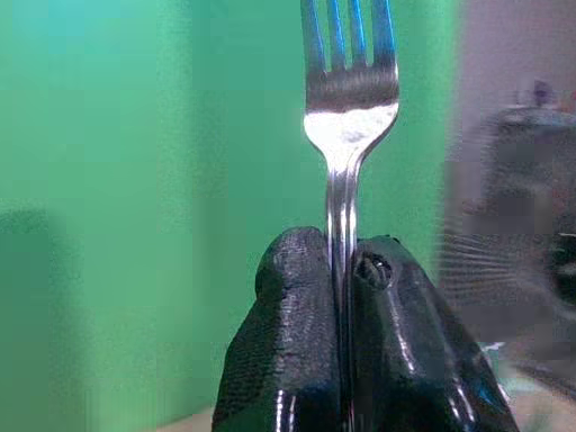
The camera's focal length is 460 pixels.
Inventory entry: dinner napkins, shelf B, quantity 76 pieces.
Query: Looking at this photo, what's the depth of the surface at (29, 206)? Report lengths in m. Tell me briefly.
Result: Somewhere near 0.266 m.
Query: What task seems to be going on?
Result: The gripper seems to be picking up or moving a fork.
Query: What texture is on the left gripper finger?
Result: It has a fine, ridged, bumpy texture.
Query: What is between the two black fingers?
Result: The handle of a metal fork is held between them.
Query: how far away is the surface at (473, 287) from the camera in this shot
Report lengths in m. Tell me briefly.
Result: Approximately 0.550 m.
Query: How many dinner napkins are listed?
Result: The entry lists 76 pieces.
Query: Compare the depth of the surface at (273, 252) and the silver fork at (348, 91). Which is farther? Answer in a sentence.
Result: The silver fork at (348, 91) is the more distant one.
